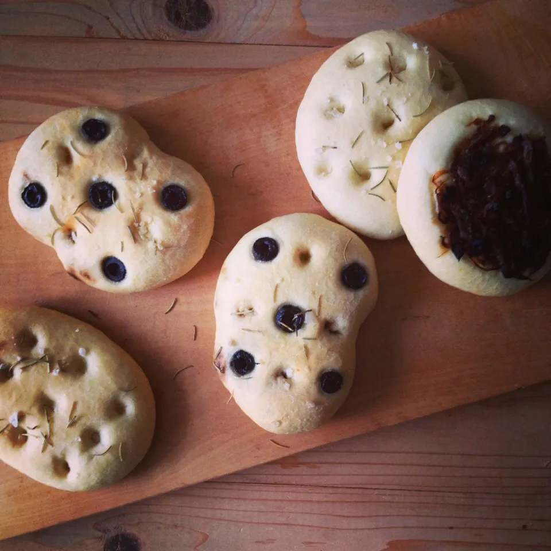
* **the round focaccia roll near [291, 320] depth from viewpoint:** 17.5in.
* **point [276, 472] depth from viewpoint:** 19.1in.
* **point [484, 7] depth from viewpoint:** 18.7in.
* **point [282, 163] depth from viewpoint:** 18.9in.
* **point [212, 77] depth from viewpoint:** 19.2in.
